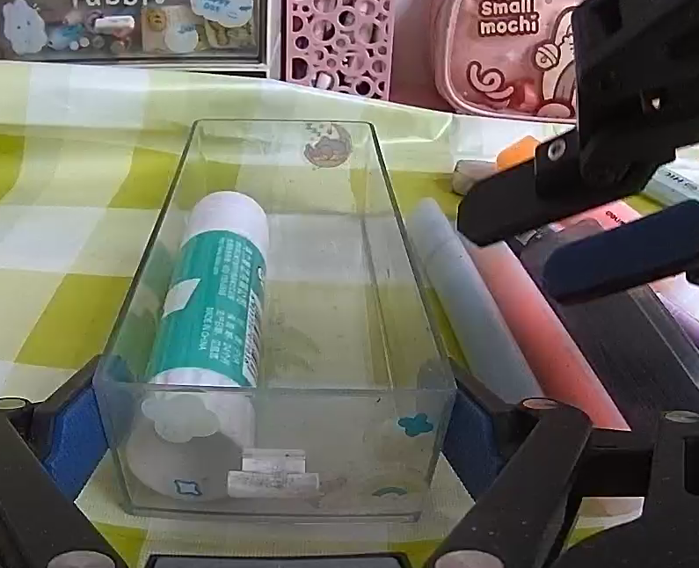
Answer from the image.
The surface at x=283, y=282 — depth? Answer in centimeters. 22.6 cm
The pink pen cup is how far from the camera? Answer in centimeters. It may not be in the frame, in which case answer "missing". 38.0 cm
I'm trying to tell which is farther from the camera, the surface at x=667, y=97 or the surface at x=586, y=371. the surface at x=586, y=371
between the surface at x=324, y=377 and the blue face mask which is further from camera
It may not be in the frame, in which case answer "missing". missing
